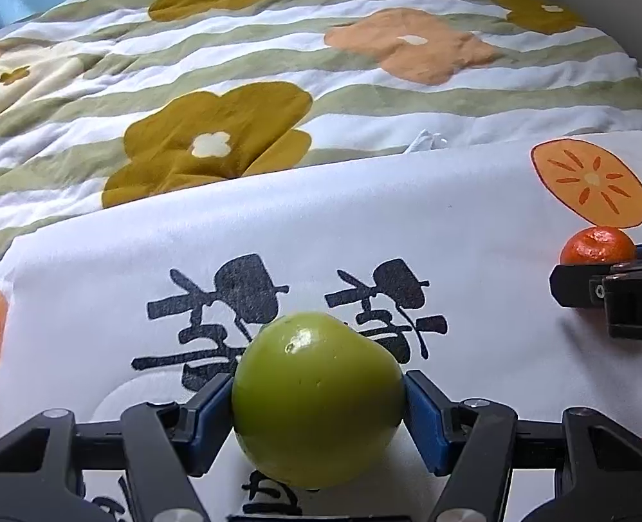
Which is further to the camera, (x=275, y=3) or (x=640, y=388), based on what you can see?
(x=275, y=3)

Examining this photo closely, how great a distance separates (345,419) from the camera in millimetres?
121

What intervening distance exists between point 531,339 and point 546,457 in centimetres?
11.3

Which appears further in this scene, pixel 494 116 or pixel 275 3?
pixel 275 3

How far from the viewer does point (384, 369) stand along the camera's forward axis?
0.13 metres

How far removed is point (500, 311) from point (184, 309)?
0.14 metres

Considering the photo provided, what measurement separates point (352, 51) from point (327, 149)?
274mm

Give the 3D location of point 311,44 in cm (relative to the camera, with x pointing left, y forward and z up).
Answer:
(1.5, 72.7, 35.4)

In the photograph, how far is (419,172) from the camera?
262 millimetres

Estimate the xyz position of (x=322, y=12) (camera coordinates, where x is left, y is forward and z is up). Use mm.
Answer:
(-3, 819, 468)

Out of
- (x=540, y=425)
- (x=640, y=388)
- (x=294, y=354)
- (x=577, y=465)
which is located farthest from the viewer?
(x=640, y=388)

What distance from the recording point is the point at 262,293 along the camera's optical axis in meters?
0.21

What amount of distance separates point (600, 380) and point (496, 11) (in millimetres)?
940

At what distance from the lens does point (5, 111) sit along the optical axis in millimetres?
642

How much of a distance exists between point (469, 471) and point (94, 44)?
37.55 inches

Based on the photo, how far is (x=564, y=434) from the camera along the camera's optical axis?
8.8 centimetres

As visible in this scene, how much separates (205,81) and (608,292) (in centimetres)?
64.9

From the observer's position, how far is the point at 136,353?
18.8cm

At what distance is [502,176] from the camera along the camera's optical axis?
0.26 metres

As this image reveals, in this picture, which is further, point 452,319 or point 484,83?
point 484,83

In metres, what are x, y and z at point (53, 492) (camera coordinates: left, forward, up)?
(0.043, 0.062, -0.037)

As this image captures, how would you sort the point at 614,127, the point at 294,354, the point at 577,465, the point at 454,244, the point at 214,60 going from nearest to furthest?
the point at 577,465 → the point at 294,354 → the point at 454,244 → the point at 614,127 → the point at 214,60

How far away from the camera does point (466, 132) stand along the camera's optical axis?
23.40 inches
